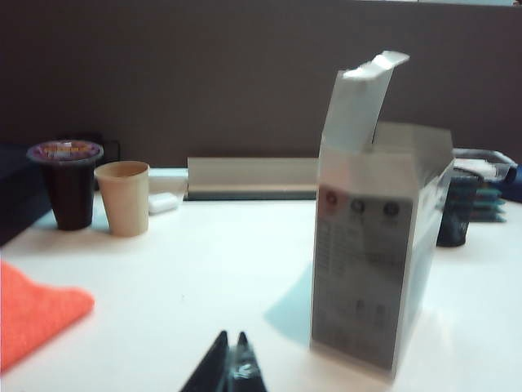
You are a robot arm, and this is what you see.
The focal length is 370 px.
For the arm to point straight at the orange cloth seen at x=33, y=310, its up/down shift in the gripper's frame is 20.0 centimeters down.
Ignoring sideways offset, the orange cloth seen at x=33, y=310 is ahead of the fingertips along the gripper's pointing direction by 20.3 centimeters.
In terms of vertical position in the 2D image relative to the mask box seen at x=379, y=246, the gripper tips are further down.
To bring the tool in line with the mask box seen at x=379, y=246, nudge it right.
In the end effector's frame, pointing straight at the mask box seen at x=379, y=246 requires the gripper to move down.
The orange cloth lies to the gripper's left.
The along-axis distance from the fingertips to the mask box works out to 16.0 centimeters.
